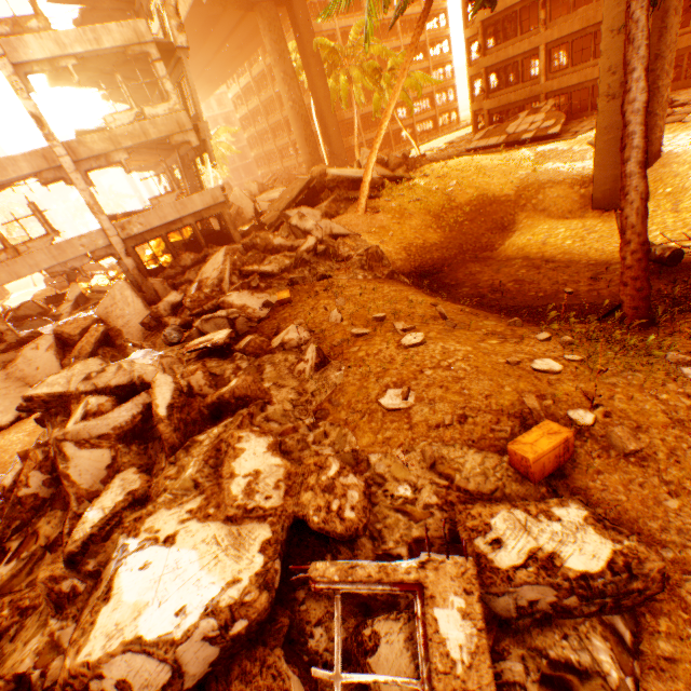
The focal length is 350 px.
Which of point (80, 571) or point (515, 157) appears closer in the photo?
point (80, 571)

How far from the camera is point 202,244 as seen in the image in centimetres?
1644

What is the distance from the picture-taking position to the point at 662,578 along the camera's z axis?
2.94 meters

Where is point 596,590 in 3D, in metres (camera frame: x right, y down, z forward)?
(2.16, 2.10, 2.97)

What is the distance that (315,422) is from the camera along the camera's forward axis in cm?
593

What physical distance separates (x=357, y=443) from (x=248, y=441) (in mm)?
1672

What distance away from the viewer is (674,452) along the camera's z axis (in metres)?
4.09

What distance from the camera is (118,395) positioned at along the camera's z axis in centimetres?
681

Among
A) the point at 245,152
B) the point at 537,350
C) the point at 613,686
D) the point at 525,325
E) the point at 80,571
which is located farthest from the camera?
the point at 245,152

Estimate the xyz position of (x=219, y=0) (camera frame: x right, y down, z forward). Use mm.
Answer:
(-9033, -24774, 24812)

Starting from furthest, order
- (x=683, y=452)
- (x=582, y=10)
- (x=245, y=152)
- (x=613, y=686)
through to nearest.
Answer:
(x=245, y=152), (x=582, y=10), (x=683, y=452), (x=613, y=686)

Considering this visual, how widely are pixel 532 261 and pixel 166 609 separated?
49.0 ft

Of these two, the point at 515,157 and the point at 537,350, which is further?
the point at 515,157

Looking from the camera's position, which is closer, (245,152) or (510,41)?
(510,41)

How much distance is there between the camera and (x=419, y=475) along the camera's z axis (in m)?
4.61

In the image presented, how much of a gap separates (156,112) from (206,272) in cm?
709

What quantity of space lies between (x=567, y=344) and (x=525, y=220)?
13.6 metres

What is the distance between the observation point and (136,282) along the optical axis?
15227 mm

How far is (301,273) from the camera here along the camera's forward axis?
11703 millimetres

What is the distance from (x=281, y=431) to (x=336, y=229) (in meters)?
11.3

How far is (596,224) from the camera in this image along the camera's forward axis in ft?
49.3

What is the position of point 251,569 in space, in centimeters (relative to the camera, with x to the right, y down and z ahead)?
(-96, 227, 351)

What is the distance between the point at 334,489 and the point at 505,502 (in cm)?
196
